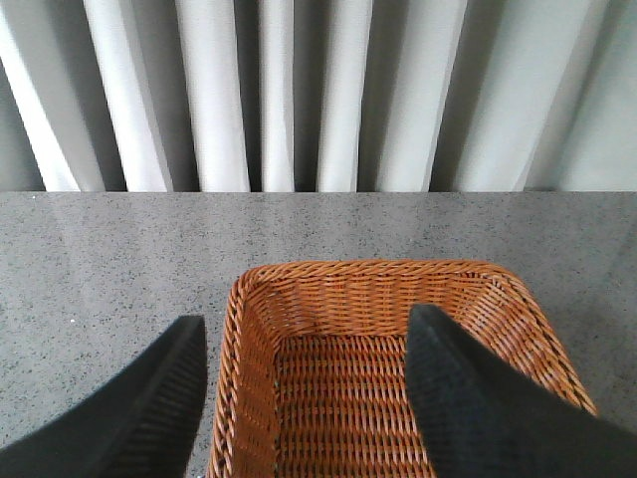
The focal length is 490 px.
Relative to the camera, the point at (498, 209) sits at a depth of 606 millimeters.
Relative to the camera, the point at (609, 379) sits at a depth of 420 millimeters.
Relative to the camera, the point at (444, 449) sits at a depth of 91 millimeters.
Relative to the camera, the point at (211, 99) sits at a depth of 541 millimeters.
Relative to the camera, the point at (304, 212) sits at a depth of 588 millimeters.
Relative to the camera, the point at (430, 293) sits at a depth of 423 millimeters.
